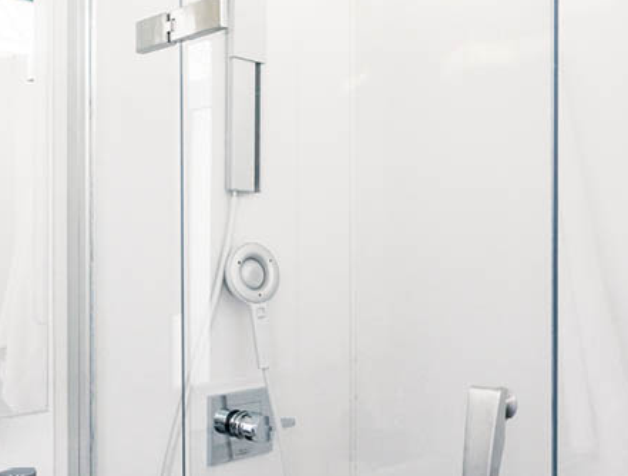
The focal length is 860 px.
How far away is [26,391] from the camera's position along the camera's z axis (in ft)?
4.68

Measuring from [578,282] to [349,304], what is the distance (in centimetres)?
33

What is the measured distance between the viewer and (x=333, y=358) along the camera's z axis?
133cm

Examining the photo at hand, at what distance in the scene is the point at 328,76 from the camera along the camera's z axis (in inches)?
52.5

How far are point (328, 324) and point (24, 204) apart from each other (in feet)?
1.86

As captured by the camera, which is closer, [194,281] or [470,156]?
[470,156]

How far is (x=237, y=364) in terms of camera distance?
1.43m

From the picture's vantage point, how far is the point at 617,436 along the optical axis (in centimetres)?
116

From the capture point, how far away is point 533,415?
1159 mm

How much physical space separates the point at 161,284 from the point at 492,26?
0.70 meters

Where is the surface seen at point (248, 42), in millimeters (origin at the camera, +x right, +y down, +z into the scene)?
(-110, -313, 1408)

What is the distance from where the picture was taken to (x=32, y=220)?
1.45 meters

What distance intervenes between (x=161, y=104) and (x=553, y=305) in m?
0.77

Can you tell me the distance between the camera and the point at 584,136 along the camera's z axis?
117 centimetres

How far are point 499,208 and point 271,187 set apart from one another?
0.37 meters

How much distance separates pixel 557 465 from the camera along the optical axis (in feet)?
3.77

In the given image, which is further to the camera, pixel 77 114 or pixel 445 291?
pixel 77 114

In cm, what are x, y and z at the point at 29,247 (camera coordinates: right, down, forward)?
(-50, 1, 144)

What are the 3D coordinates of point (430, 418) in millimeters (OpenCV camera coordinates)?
(162, 258, 1238)

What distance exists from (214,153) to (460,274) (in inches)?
18.5
